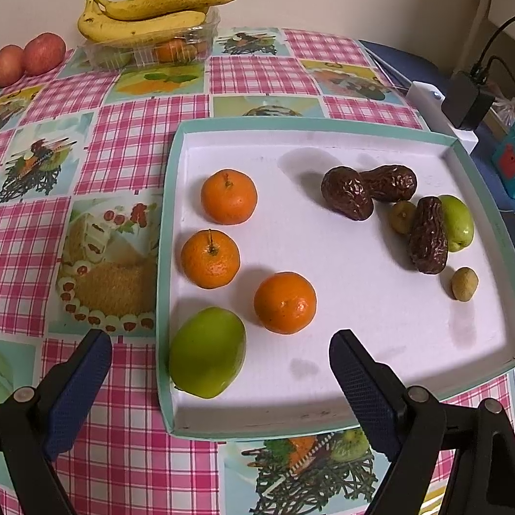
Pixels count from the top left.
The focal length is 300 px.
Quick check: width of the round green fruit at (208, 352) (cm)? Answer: about 3.8 centimeters
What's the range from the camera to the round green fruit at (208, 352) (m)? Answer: about 0.140 meters
